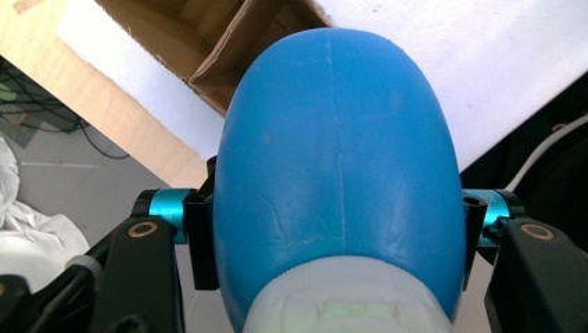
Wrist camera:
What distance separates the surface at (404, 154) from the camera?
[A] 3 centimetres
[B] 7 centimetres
[B] 7 centimetres
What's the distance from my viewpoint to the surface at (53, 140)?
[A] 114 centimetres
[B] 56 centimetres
[A] 114 centimetres
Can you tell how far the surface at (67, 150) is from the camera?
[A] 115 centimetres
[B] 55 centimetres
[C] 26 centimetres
[A] 115 centimetres
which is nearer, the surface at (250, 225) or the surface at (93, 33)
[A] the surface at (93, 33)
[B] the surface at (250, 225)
[B] the surface at (250, 225)
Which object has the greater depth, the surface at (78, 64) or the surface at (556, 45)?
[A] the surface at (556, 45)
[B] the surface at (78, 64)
[B] the surface at (78, 64)
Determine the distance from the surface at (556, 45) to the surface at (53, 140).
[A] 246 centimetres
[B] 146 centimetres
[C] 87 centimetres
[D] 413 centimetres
[B] 146 centimetres
